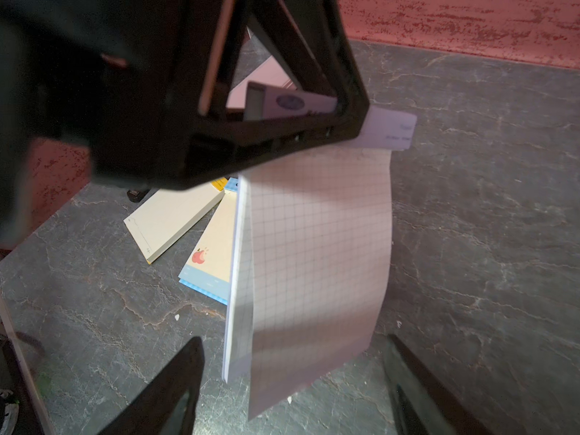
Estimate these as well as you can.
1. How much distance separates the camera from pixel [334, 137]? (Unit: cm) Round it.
9
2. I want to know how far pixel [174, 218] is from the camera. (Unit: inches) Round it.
14
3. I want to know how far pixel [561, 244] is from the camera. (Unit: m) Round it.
0.24
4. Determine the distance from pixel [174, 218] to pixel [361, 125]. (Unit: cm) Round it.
32
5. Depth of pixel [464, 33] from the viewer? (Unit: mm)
410
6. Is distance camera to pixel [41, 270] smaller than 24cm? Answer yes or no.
No
